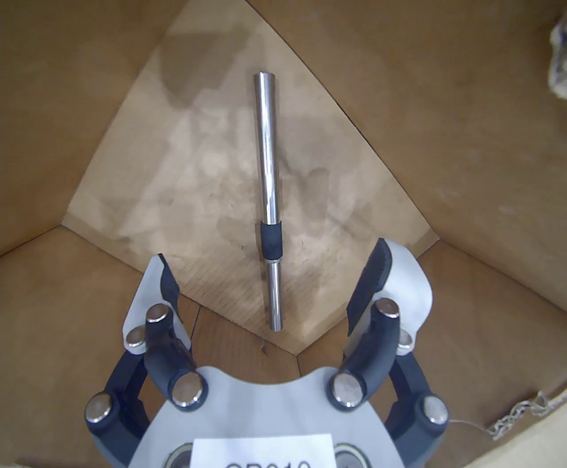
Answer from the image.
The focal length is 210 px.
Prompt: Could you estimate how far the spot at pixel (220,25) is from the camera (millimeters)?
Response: Approximately 127 mm.

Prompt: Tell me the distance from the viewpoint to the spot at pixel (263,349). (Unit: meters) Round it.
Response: Approximately 0.24 m.

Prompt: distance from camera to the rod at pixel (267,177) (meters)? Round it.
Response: Approximately 0.16 m.

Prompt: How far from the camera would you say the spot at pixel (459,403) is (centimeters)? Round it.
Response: Approximately 13 cm.

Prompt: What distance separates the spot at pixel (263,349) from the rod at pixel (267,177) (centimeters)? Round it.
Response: Approximately 19 cm.

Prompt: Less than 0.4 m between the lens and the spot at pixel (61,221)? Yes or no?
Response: Yes.

